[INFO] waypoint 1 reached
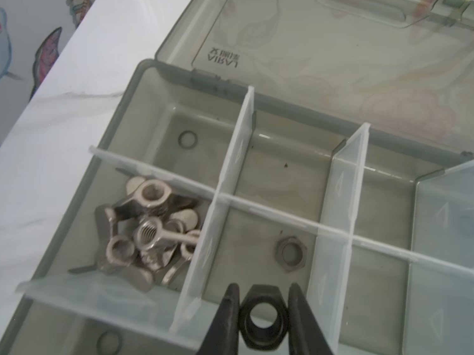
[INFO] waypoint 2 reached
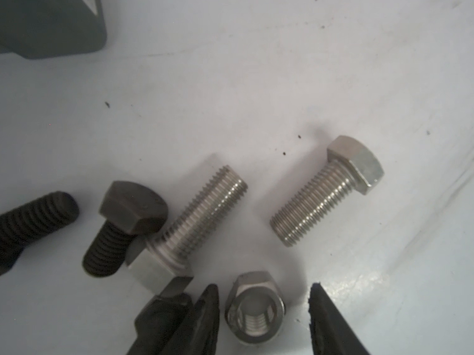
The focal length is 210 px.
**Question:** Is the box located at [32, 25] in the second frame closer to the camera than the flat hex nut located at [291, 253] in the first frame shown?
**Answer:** yes

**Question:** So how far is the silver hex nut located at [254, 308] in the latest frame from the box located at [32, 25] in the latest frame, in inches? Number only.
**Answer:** 5.0

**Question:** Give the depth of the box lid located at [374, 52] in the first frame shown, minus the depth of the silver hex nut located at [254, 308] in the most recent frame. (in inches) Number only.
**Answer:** 4.5

